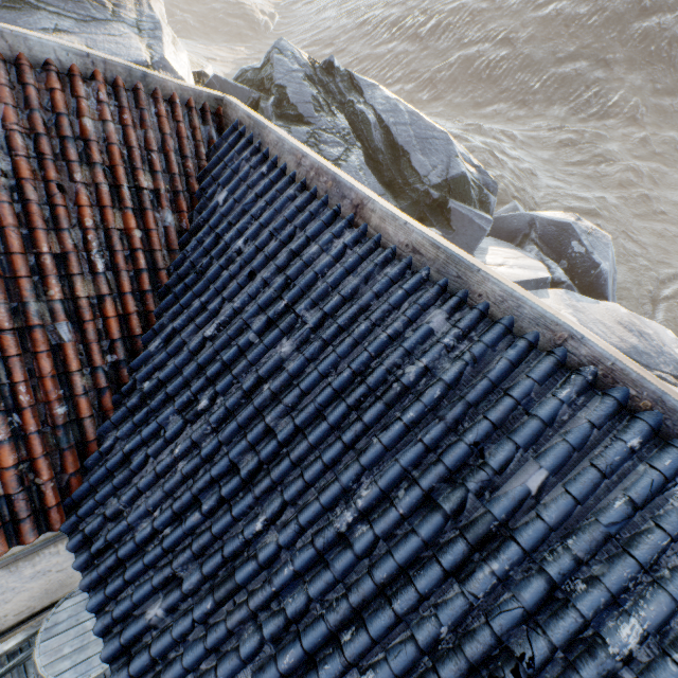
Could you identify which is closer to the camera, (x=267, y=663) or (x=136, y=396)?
(x=267, y=663)

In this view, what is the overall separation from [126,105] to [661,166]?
251 feet

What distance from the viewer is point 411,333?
2.57 meters

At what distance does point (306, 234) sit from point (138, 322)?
1.96m

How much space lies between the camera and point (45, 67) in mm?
3137

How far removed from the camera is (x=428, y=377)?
2.41m

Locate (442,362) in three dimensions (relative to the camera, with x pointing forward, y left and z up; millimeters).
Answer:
(2418, -737, -170)

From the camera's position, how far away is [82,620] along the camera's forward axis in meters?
3.80

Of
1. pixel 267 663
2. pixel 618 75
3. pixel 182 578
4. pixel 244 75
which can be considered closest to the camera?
pixel 267 663

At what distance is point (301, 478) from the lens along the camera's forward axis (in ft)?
8.08

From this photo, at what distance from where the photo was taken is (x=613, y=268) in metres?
22.1

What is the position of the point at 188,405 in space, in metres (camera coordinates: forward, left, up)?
(3.06, 1.36, -0.60)

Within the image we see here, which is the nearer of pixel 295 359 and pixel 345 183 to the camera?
pixel 295 359

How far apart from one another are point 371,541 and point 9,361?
10.5ft

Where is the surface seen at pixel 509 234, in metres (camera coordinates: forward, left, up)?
(21.52, -10.79, 6.62)

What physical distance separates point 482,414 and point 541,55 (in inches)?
3642

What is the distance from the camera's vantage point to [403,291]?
2.67 meters

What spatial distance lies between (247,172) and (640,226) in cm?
5445

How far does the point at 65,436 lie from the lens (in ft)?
9.87

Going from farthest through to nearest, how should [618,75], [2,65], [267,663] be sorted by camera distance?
[618,75], [2,65], [267,663]

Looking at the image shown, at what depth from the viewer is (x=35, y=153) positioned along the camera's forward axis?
10.1 feet

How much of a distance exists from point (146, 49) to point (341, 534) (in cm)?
1823

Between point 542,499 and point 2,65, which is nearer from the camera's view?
point 542,499
